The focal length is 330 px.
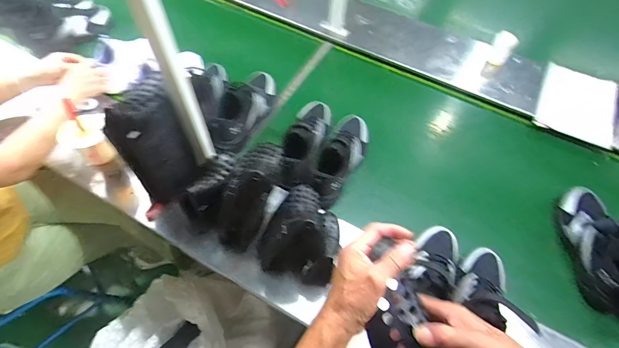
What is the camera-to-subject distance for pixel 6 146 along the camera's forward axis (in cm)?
69.1

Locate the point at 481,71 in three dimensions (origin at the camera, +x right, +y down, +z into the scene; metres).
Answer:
(0.538, -0.322, 1.046)

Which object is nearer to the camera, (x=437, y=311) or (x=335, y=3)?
(x=437, y=311)

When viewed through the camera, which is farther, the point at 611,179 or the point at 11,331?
the point at 11,331

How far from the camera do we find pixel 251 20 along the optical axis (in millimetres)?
1189

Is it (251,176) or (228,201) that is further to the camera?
(228,201)

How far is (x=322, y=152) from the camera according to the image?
0.740 metres

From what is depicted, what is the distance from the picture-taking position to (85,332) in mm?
1284

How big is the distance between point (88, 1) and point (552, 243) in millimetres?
1536

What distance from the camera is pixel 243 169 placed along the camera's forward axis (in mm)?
587

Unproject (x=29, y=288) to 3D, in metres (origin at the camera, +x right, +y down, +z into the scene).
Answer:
(-0.725, 0.296, 0.864)

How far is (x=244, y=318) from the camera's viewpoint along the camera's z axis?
0.931 m

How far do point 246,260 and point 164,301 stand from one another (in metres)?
0.385

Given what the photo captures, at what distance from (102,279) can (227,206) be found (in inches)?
36.97

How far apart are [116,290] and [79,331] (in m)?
0.216

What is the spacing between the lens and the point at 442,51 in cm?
116.4

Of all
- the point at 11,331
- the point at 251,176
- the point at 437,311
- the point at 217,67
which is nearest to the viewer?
the point at 437,311

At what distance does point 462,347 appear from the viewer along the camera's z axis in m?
0.355

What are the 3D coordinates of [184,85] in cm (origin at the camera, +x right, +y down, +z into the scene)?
(-20.9, -14.7, 55.8)

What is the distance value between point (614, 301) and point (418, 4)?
1877 mm

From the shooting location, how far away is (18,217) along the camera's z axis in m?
0.817

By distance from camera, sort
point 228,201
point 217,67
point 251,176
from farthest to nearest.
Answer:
1. point 217,67
2. point 228,201
3. point 251,176

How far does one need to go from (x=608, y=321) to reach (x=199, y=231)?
885 mm
